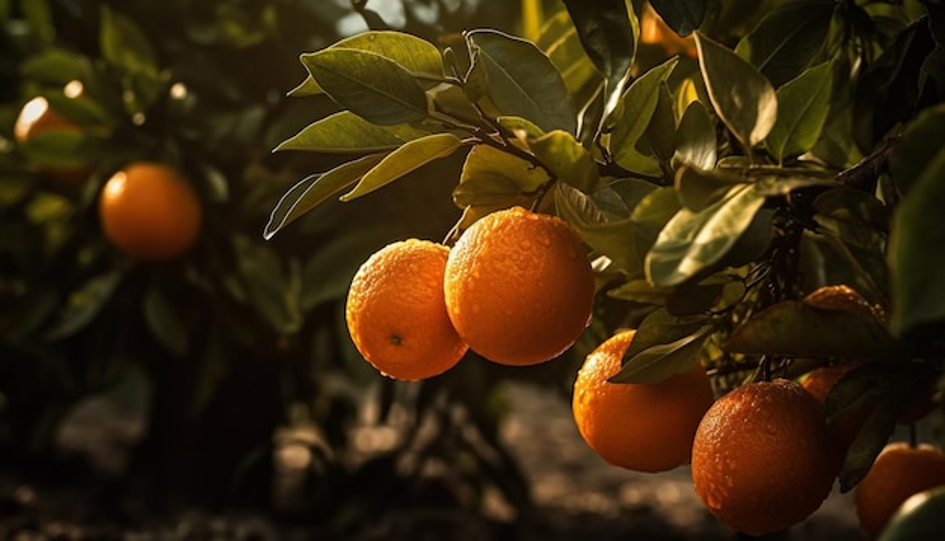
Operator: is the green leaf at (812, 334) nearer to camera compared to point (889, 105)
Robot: Yes
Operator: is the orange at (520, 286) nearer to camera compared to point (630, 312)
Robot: Yes
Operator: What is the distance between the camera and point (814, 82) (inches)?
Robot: Roughly 32.0 inches
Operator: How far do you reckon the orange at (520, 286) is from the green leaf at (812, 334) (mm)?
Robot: Roughly 138 millimetres
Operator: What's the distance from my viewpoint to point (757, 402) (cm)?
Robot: Roughly 81.0 centimetres
